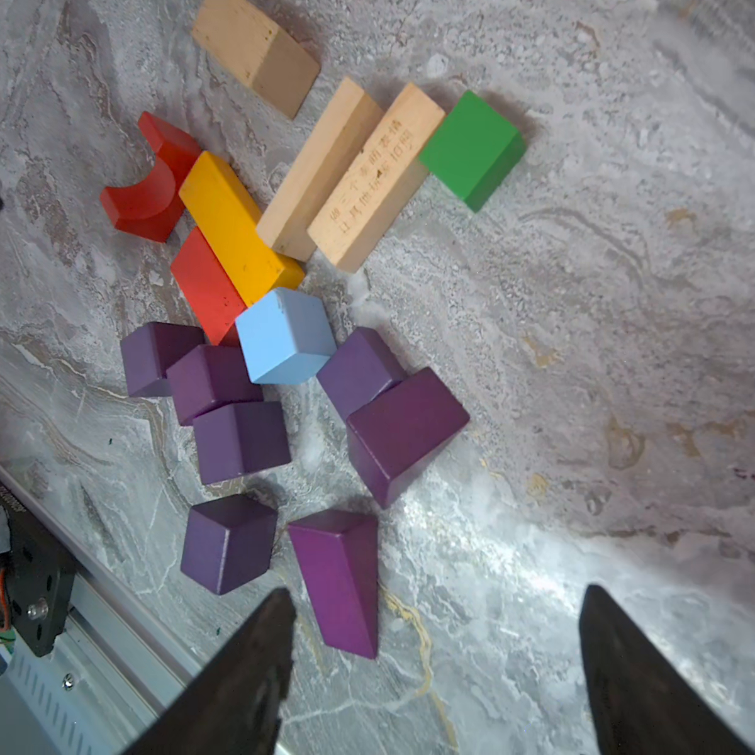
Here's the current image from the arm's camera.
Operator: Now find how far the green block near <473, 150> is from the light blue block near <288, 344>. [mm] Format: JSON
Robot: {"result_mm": 103}
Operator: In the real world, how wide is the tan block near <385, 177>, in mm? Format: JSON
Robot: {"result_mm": 29}
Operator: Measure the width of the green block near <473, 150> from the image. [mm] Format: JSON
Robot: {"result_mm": 32}
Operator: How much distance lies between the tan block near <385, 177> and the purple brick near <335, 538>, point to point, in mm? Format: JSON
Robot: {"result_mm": 141}
